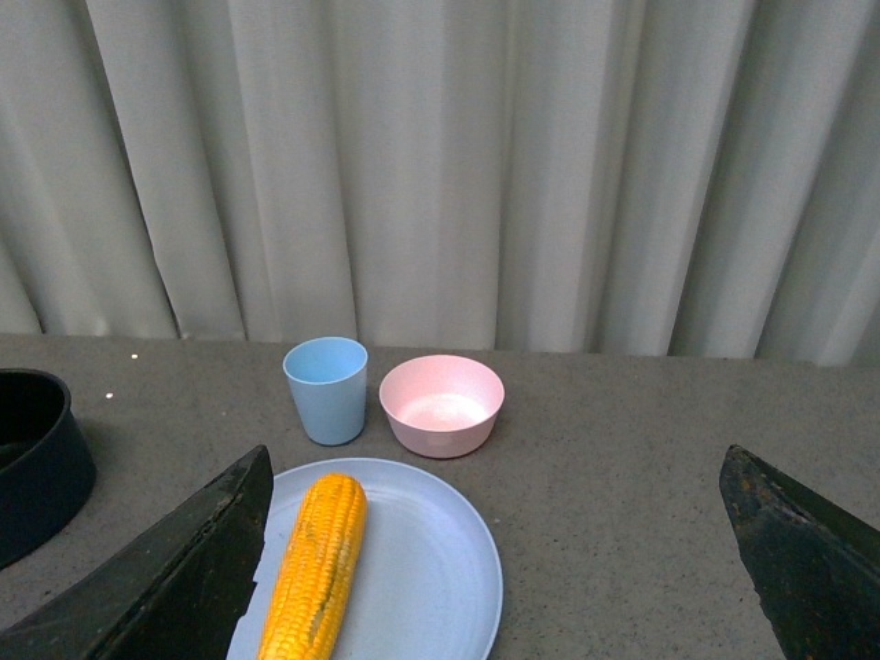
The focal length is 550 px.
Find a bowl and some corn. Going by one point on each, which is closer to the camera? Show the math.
Bowl: at (442, 399), depth ≈ 58.2 cm
Corn: at (310, 598), depth ≈ 33.6 cm
Compare the depths: 33.6 < 58.2
Closer to the camera: corn
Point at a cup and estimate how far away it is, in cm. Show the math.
Pixel: (325, 370)
Opposite edges: (325, 337), (325, 444)
Apparent span = 444 − 337 = 107 px
Real span ≈ 10.4 cm
Depth = focal length × real span ÷ apparent span = 550 × 10.4 ÷ 107 = 53.5 cm
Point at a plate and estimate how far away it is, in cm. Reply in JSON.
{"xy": [426, 598], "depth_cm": 38.3}
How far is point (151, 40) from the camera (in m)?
0.502
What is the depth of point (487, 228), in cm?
61.0
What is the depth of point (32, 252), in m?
0.664
